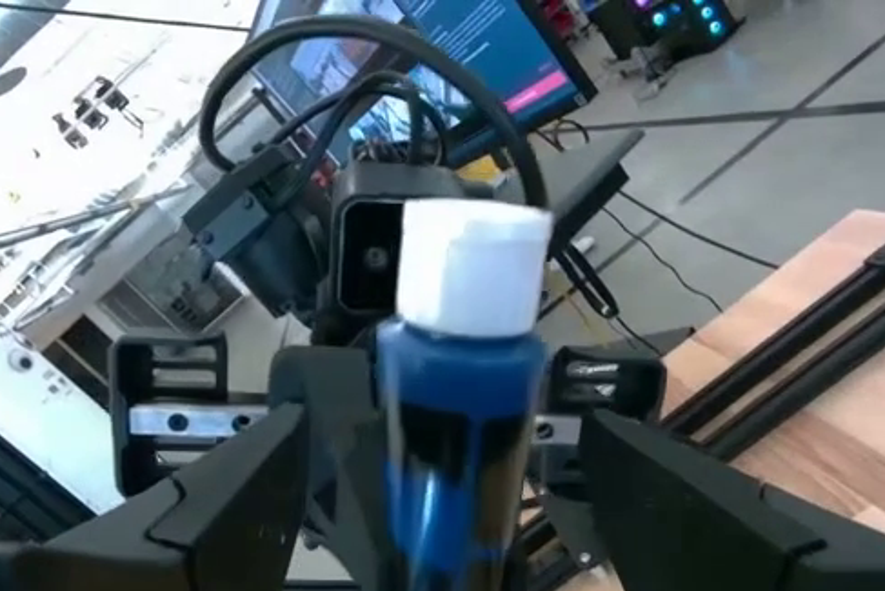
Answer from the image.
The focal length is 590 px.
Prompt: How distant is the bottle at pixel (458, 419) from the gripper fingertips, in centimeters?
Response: 0.8 centimeters

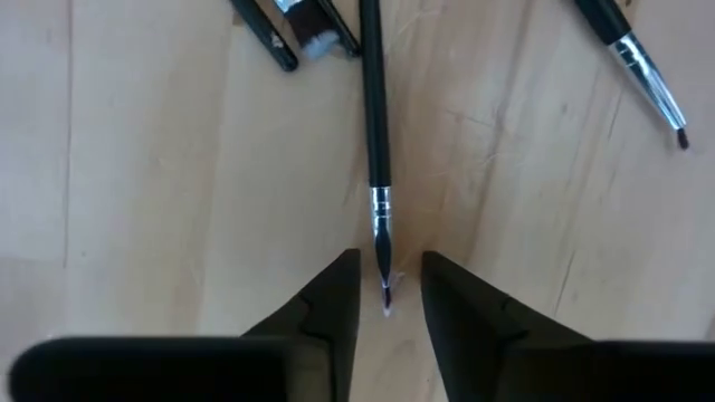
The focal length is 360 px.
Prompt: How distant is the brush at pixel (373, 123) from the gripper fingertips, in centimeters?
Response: 4.3 centimeters

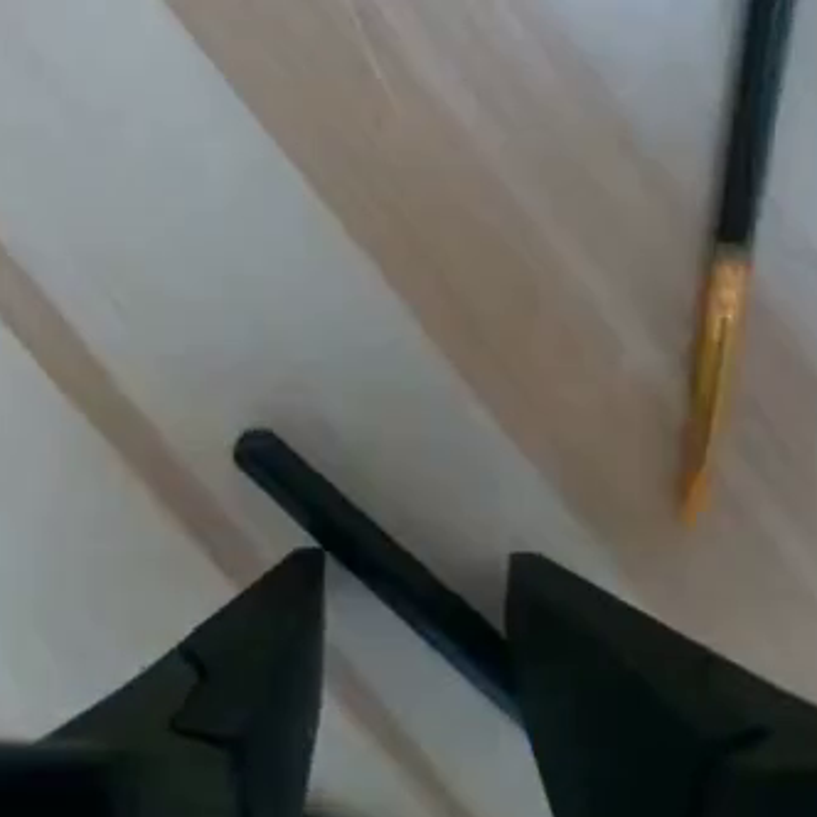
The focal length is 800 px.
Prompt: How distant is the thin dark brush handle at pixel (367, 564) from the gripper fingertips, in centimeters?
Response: 0.8 centimeters

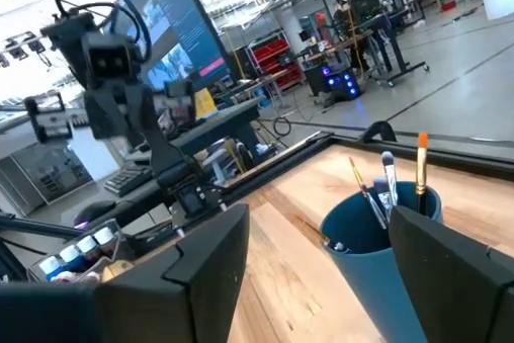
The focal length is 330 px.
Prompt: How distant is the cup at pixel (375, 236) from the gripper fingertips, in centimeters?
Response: 17.9 centimeters

